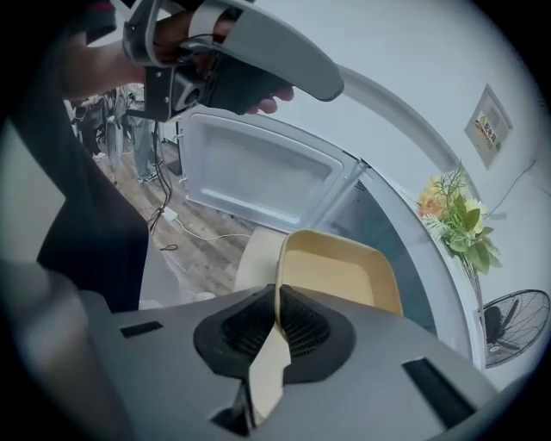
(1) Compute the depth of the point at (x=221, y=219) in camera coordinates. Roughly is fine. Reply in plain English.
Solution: I'd say 120 centimeters.
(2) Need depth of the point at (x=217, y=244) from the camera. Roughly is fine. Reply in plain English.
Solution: Somewhere near 104 centimeters.
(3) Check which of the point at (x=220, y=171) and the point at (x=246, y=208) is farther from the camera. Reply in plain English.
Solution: I'd go with the point at (x=246, y=208).
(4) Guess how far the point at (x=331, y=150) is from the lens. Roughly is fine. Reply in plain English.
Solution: 20 centimeters.
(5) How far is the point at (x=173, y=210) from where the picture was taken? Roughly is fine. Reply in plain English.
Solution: It's roughly 107 centimeters from the lens.
